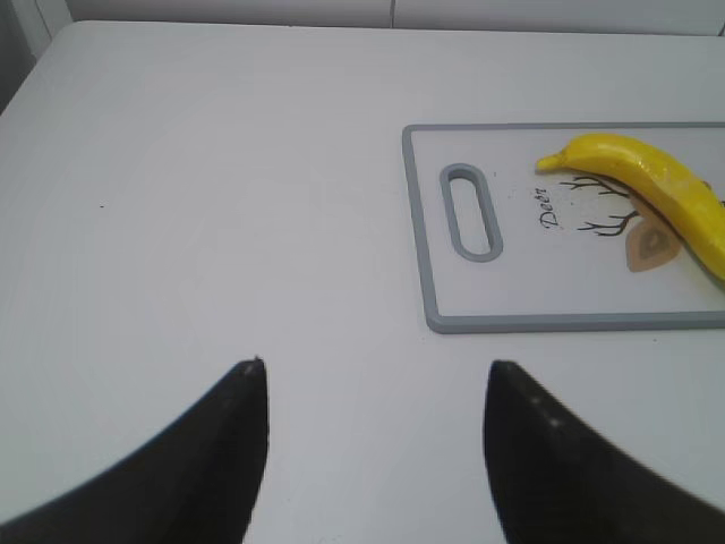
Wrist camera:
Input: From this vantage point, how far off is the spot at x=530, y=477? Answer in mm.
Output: 93
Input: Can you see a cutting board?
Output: Yes
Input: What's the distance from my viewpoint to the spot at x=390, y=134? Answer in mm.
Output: 527
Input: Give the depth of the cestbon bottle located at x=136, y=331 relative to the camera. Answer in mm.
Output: No cestbon bottle in this image
